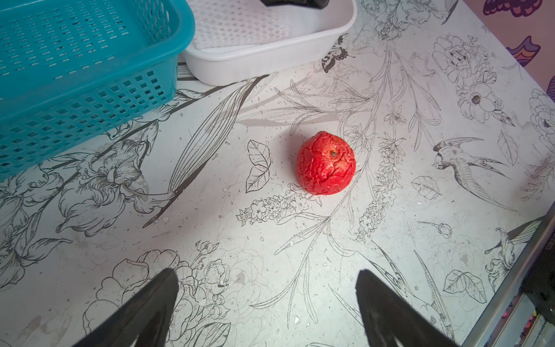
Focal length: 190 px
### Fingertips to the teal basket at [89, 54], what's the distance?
approximately 33.2 centimeters

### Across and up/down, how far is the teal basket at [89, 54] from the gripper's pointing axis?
left 22.7 centimeters / up 10.0 centimeters

